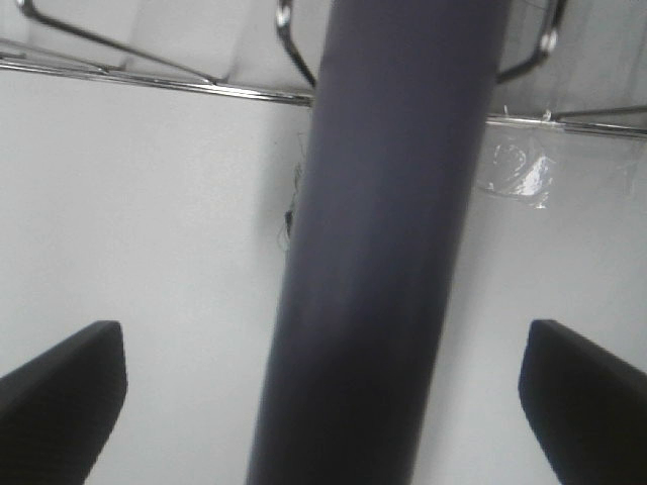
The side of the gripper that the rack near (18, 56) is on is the left.
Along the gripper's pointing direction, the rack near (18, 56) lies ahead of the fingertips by 9.5 cm.
